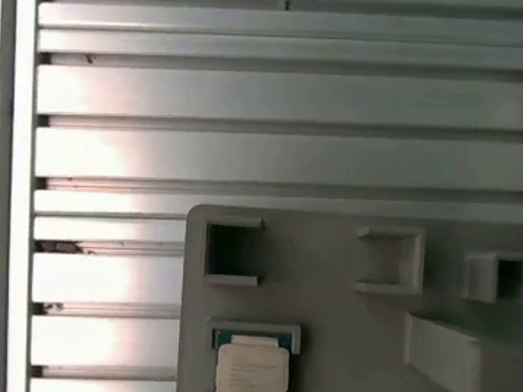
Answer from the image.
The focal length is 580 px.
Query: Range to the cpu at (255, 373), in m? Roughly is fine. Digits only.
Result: 0.33
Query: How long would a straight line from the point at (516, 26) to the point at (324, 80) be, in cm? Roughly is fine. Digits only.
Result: 13
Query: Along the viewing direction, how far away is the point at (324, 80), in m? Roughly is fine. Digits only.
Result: 0.37
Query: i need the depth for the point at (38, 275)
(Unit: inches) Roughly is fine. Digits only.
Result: 14
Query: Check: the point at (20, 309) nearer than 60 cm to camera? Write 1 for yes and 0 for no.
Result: 1
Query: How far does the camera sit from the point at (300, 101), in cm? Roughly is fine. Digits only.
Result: 37
